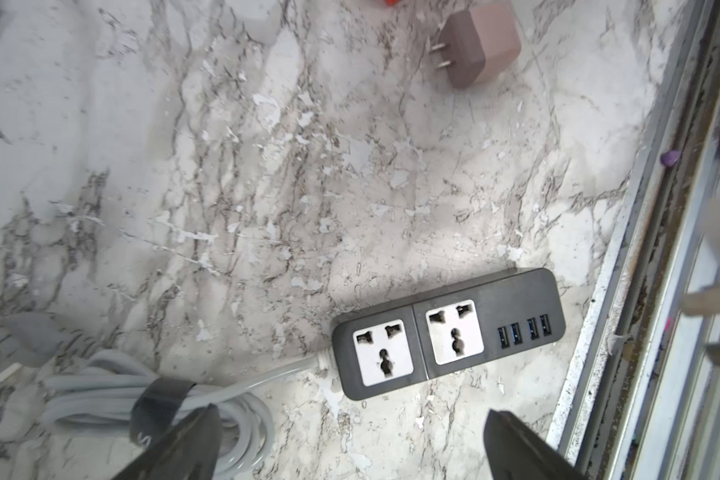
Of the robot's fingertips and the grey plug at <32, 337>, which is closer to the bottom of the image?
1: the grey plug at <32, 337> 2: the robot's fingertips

2

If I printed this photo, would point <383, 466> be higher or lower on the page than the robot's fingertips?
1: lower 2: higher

1

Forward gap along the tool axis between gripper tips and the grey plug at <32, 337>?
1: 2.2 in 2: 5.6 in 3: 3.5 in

3

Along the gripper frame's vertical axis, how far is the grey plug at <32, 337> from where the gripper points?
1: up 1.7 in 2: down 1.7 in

2

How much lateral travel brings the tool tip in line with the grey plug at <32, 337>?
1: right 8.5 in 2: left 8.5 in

2

